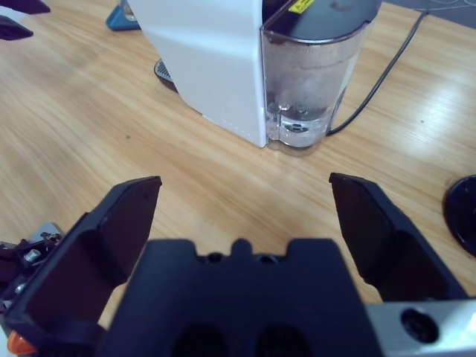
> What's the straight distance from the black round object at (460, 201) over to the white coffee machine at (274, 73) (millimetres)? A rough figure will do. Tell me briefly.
About 259mm.
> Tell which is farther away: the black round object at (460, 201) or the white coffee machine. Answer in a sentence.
The black round object lies farther out.
